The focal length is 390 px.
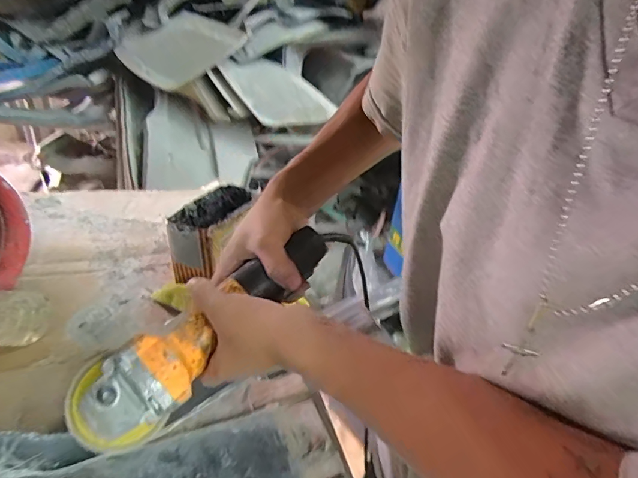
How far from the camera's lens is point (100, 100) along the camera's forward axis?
1.80m

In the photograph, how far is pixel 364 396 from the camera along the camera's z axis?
279 mm

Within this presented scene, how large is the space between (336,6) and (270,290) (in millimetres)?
1549

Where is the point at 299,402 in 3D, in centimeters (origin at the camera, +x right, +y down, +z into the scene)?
(-2.6, 21.7, 51.9)

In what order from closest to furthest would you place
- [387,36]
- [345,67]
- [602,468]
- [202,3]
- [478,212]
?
1. [602,468]
2. [478,212]
3. [387,36]
4. [202,3]
5. [345,67]

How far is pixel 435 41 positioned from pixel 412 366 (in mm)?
227

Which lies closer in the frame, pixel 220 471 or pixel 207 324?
pixel 207 324

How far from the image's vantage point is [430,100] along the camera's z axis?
28.3 centimetres

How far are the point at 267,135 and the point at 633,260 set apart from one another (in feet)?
6.01

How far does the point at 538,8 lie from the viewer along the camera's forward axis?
19.3cm

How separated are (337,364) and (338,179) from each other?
23.7cm

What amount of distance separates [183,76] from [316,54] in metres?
0.62

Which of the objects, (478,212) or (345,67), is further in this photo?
(345,67)

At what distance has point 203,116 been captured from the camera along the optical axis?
61.48 inches

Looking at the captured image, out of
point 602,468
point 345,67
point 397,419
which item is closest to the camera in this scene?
point 602,468

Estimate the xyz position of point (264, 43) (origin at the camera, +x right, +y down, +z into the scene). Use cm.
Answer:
(-20.5, -73.3, 146.6)

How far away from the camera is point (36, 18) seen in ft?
4.71

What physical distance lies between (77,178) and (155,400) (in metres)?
1.87

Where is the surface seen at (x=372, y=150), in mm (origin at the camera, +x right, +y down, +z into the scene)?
(64, -106, 468)

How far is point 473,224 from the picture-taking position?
241 mm

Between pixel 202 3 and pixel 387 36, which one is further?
pixel 202 3

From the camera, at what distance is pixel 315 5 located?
64.26 inches

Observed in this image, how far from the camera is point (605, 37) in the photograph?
16.1cm
